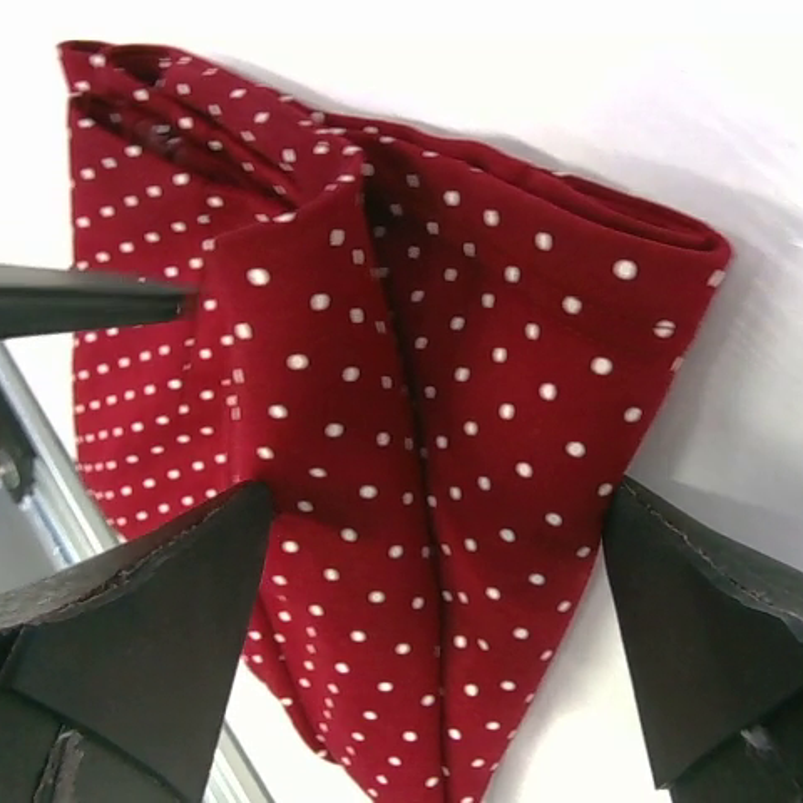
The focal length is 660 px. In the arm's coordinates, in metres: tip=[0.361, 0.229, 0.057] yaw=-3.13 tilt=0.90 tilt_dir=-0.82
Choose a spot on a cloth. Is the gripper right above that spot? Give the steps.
Cloth: pixel (437, 335)
Where the gripper would land: (441, 488)
Error right in the picture ~ -0.004 m
Error up in the picture ~ 0.034 m
Picture right, in the arm's axes = (cos(yaw), sin(yaw)) = (cos(-3.13), sin(-3.13)) = (-1.000, -0.012)
Picture up, in the arm's axes = (-sin(yaw), cos(yaw)) = (0.012, -1.000)
Move = error right * picture right + error up * picture up = -0.004 * (-1.000, -0.012) + 0.034 * (0.012, -1.000) = (0.004, -0.034) m
Goal = tip + move = (0.361, 0.229) + (0.004, -0.034) = (0.365, 0.195) m
Distance to move = sqrt(0.004**2 + (-0.034)**2) = 0.034 m
Lined up (within 0.02 m)? 0.034 >= 0.02, so no
